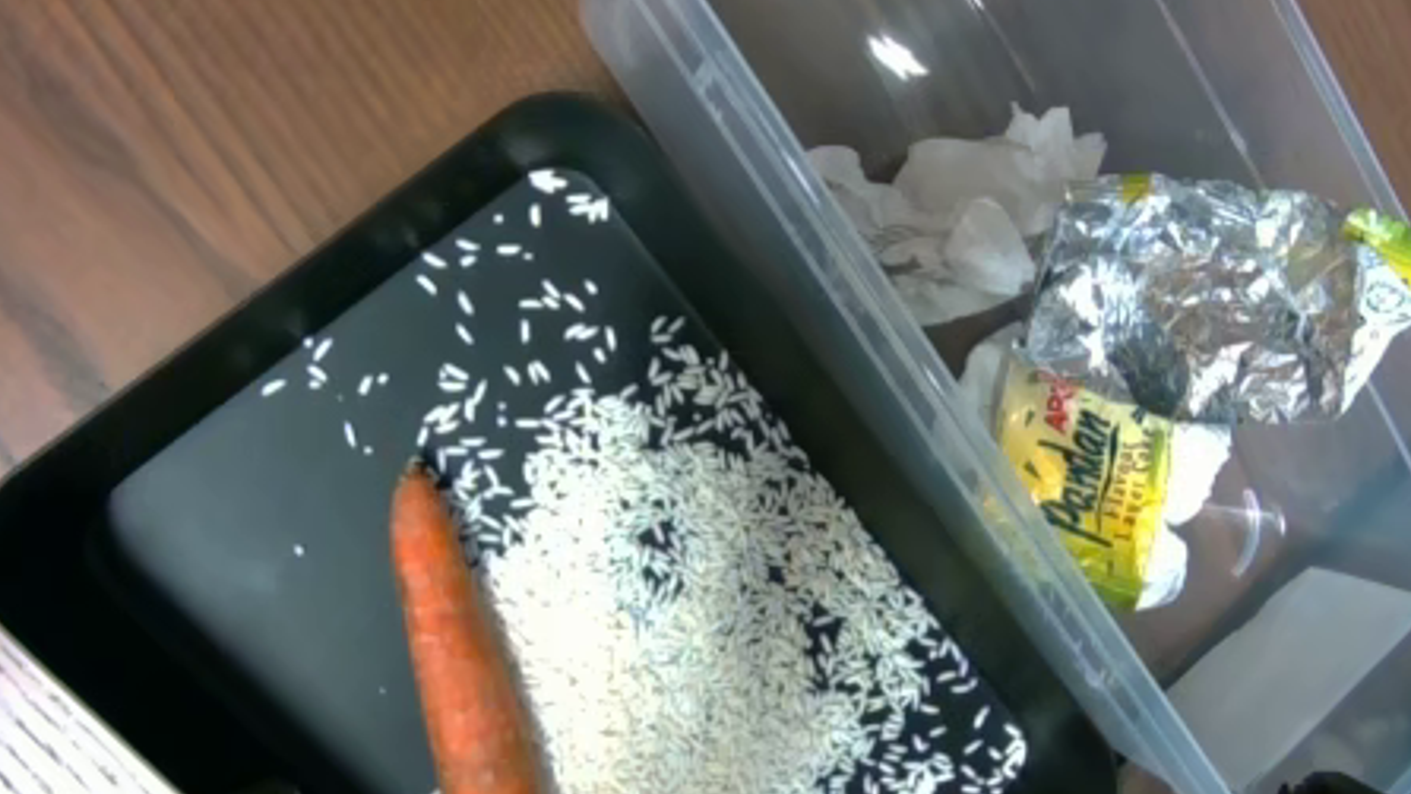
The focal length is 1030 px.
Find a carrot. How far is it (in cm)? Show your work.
Position in the image: (472, 713)
Edges: (421, 711), (520, 691)
Size in pixels = √((520 − 421)² + (711 − 691)²) = 101 px
Actual size ≈ 2.6 cm
Distance = focal length × actual size / size in pixels = 1030 × 2.6 / 101 = 26.5 cm
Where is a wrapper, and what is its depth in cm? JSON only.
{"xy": [1115, 485], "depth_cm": 30.9}
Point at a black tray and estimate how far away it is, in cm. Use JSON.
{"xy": [118, 501], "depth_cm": 26.5}
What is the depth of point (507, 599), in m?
0.293
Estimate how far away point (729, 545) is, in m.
0.312
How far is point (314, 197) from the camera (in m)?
0.276
